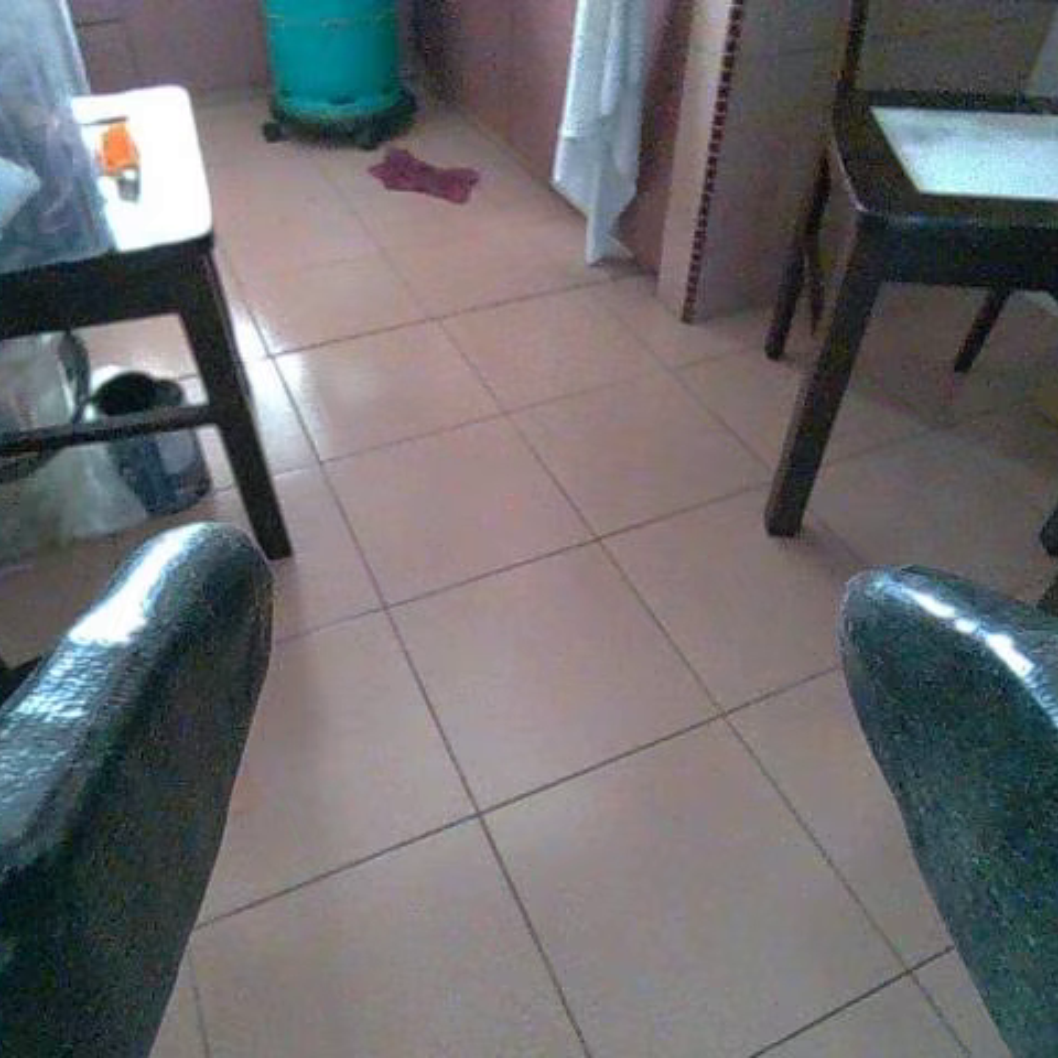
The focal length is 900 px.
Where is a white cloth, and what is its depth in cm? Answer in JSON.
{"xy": [600, 131], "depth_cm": 136.4}
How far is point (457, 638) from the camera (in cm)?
97.8
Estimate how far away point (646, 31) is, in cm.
126.4
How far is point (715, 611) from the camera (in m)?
1.006
